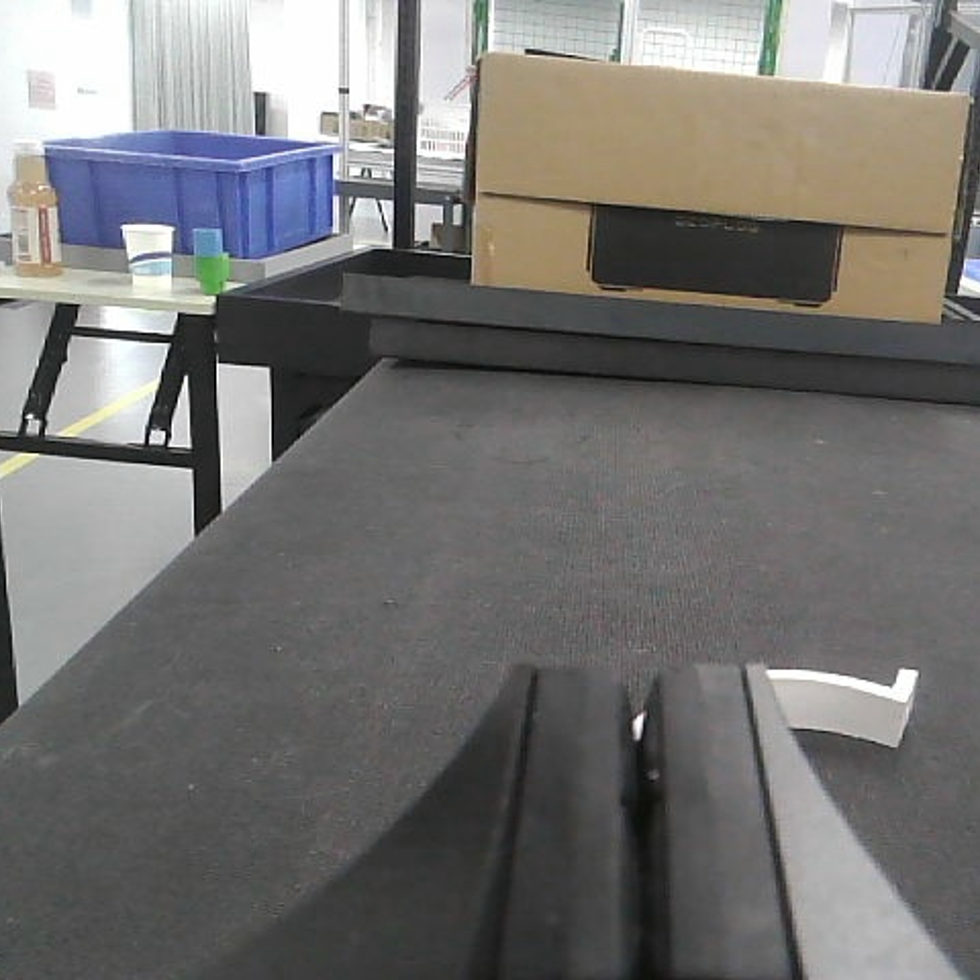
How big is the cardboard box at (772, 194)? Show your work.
Physical size: about 45.8 cm
Endpoints: (472, 167), (954, 211)
Size in the image = sqrt((954 - 472)^2 + (211 - 167)^2) = 484 px
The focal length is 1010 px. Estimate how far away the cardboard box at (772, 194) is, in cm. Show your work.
Distance from the camera = focal length * physical size / size in the image = 1010 * 45.8 / 484 = 95.6 cm
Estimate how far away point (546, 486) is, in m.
0.675
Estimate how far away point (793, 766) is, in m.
0.094
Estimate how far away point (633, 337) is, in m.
0.953
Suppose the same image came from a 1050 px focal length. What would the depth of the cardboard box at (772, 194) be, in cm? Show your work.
Distance from the camera = focal length * physical size / size in the image = 1050 * 45.8 / 484 = 99.4 cm
